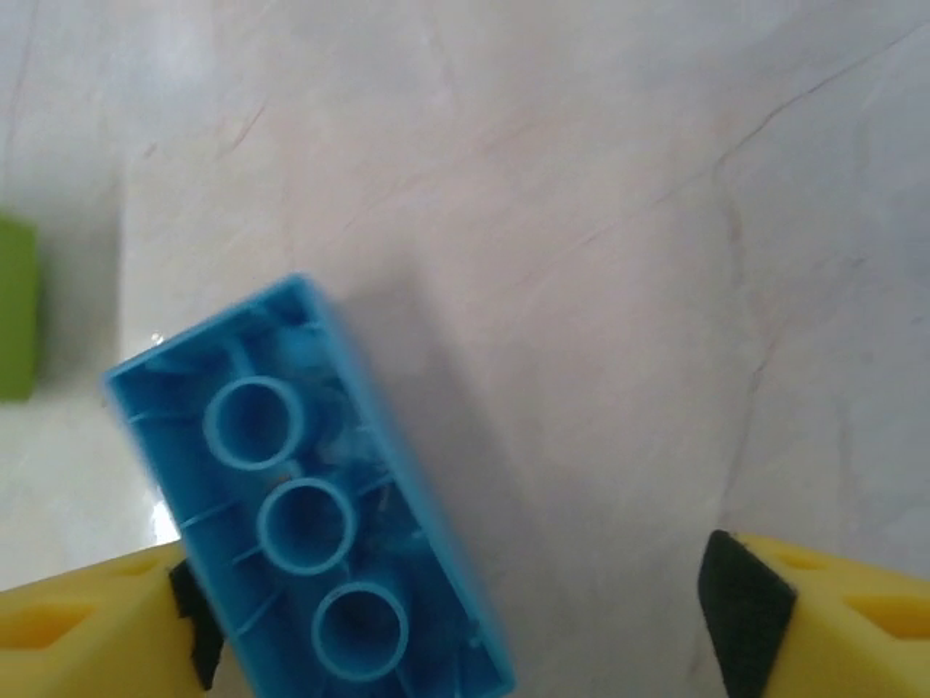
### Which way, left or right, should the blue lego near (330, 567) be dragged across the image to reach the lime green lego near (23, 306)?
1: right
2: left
2

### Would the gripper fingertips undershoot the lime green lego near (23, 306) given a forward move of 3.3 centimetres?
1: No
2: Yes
1

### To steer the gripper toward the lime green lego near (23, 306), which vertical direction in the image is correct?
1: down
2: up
2

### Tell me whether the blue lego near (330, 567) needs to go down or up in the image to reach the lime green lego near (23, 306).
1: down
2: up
2

